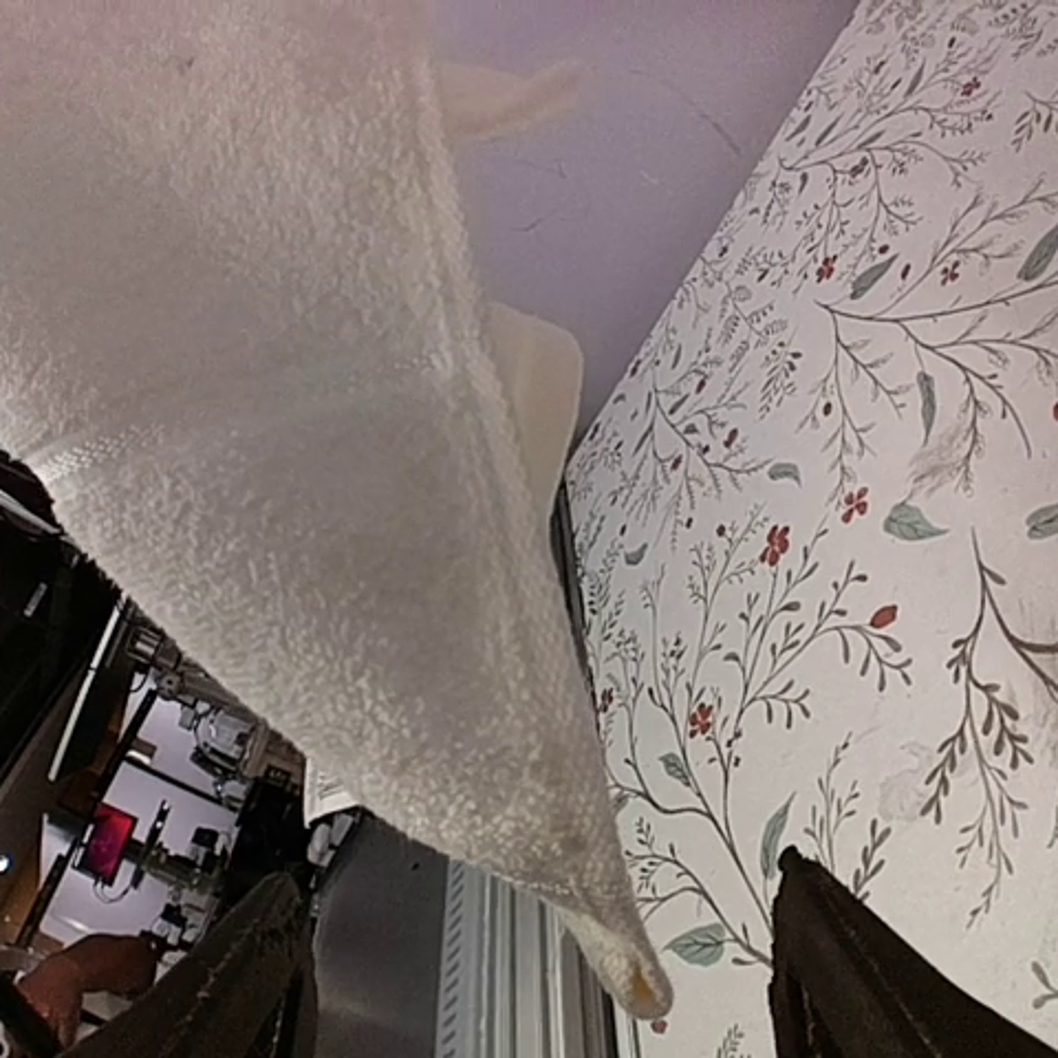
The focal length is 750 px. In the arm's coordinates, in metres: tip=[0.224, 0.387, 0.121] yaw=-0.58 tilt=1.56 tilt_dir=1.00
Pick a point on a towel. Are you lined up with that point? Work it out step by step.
Towel: pixel (164, 221)
Where the gripper would land if lowered straight down: (998, 1002)
Error right in the picture ≈ 0.050 m (measured parallel to the ground, though from here the point appears left of the landing spot)
Error up in the picture ≈ 0.034 m
Picture right, in the arm's axes = (cos(yaw), sin(yaw)) = (cos(-0.58), sin(-0.58)) = (0.836, -0.548)
Picture up, in the arm's axes = (-sin(yaw), cos(yaw)) = (0.548, 0.836)
Move = error right · picture right + error up · picture up = 0.050 · (0.836, -0.548) + 0.034 · (0.548, 0.836) = (0.060, 0.001) m
Target = tip + move = (0.224, 0.387) + (0.060, 0.001) = (0.284, 0.388) m
Length of the move = √(0.060² + 0.001²) = 0.060 m
Lined up (within 0.02 m)? 0.060 ≥ 0.02, so no
